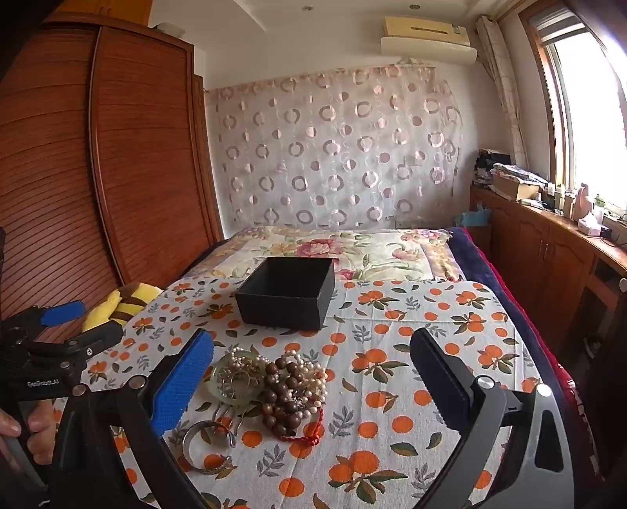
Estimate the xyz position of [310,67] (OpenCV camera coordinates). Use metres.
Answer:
(-0.012, -1.772, 1.650)

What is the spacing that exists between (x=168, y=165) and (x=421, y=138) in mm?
1920

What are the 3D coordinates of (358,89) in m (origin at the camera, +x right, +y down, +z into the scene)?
(0.401, -1.506, 1.663)

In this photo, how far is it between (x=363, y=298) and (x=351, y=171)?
73.15 inches

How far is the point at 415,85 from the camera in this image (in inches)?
60.03

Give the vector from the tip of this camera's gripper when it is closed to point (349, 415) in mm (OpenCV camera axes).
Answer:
(36, 117, 78)

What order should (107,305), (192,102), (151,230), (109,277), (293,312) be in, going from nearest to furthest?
(293,312) < (107,305) < (109,277) < (151,230) < (192,102)

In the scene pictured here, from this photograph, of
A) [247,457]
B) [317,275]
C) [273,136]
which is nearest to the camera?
[247,457]

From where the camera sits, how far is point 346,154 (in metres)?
1.948

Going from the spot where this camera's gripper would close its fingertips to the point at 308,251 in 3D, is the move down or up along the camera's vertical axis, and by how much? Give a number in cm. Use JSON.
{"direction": "up", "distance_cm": 10.5}

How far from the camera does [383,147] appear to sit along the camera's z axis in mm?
1860

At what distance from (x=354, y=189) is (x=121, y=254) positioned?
73.36 inches

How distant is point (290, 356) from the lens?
0.291 metres

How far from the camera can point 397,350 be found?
28.1cm

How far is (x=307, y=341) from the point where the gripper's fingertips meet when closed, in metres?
0.200

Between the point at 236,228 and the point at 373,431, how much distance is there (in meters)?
2.469

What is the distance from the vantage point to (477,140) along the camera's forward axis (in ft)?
5.285

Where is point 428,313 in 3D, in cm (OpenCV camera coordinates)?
(17.9, 7.5, 33.6)

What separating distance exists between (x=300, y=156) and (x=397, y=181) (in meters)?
0.899

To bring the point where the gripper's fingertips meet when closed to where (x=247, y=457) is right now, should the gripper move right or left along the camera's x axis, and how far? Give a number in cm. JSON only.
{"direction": "left", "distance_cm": 6.2}

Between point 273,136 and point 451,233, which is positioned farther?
point 273,136

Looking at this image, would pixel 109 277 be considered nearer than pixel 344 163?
Yes

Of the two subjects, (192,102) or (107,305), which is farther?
(192,102)

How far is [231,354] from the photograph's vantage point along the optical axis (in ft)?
0.877

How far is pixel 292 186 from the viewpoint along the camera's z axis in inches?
85.19

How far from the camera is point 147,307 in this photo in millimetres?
421

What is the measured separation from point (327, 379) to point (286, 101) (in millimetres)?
2248
